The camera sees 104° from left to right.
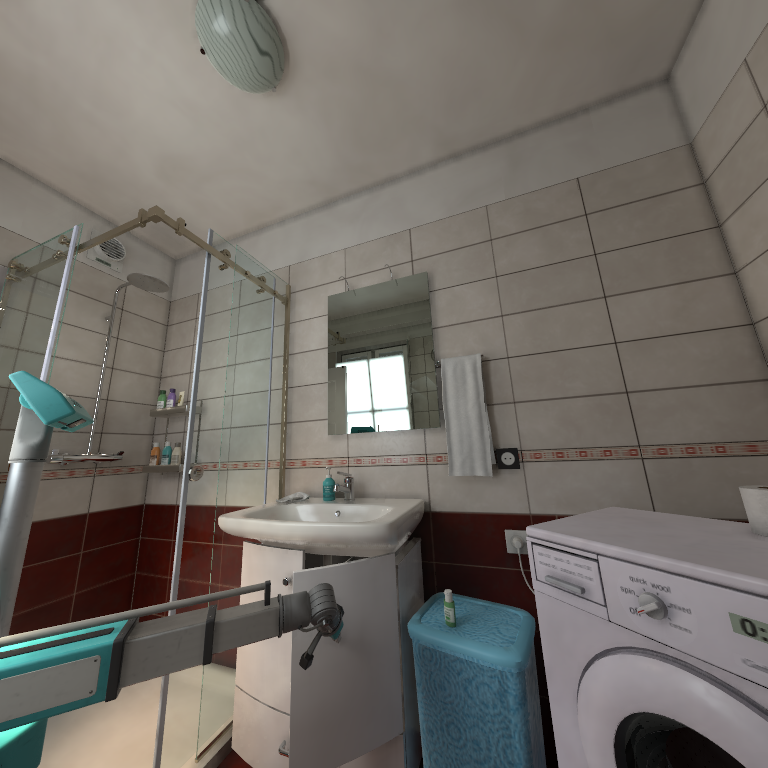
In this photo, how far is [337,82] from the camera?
1.261 metres

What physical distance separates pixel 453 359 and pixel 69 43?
6.258 feet

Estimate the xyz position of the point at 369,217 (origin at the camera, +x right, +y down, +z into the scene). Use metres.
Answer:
(-0.085, -0.974, 1.732)

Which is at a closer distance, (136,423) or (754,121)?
(754,121)

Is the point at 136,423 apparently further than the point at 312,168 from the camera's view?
Yes

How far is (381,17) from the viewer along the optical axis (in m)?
1.078

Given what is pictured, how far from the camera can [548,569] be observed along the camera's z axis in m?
0.743

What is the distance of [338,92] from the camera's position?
4.253ft

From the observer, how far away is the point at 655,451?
1064mm

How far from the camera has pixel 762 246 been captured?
0.970 m

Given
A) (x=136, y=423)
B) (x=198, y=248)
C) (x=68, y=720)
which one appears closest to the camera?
(x=68, y=720)

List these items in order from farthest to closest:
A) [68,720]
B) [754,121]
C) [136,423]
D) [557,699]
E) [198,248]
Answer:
[198,248]
[136,423]
[68,720]
[754,121]
[557,699]

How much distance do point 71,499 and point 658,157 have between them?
10.752ft

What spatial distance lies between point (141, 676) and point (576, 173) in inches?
85.54

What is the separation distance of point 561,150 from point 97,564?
3.262 meters

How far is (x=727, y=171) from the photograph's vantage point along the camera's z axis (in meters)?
1.064

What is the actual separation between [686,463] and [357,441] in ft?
4.156

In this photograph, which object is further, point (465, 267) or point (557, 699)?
point (465, 267)

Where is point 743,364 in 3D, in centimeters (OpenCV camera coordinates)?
(124.5, -6.8, 102.6)

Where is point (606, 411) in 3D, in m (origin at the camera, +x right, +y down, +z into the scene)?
(0.856, 0.106, 1.139)

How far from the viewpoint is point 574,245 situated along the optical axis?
1.298m

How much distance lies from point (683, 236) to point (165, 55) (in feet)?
7.035

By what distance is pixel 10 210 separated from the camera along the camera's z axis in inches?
59.77
